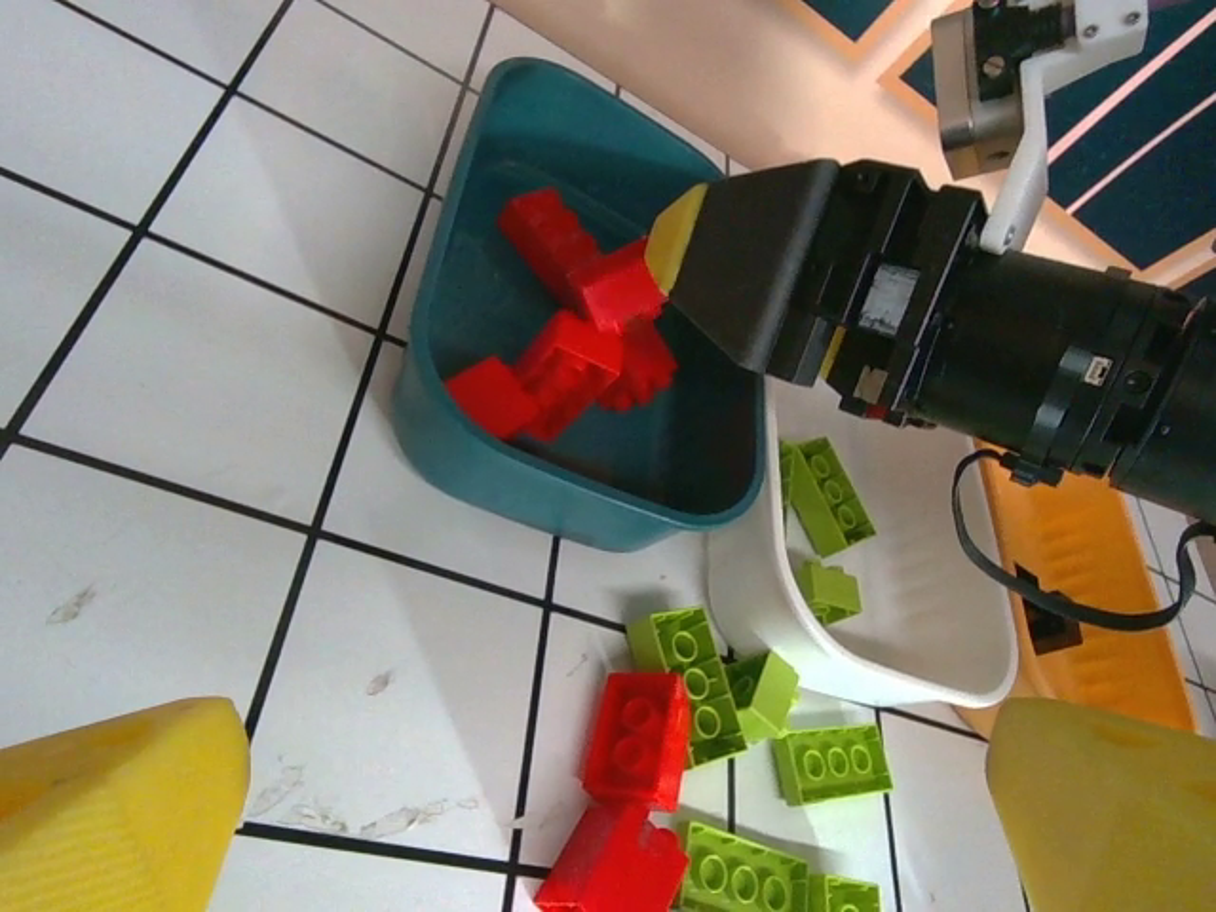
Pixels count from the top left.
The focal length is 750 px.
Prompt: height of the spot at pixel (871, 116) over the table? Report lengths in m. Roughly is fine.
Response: ~0.08 meters

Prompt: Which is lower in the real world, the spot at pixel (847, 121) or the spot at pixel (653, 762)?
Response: The spot at pixel (653, 762)

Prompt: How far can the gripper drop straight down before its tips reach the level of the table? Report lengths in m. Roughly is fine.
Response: ~0.19 meters

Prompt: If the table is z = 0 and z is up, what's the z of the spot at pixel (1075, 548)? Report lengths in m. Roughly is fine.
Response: ~0.03 meters

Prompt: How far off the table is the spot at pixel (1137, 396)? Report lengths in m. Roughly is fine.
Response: ~0.21 meters

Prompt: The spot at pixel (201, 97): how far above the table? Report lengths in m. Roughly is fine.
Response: ~0.00 meters

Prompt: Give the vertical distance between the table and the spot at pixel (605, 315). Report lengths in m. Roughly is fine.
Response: ~0.07 meters

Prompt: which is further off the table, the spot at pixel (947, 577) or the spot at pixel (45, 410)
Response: The spot at pixel (947, 577)

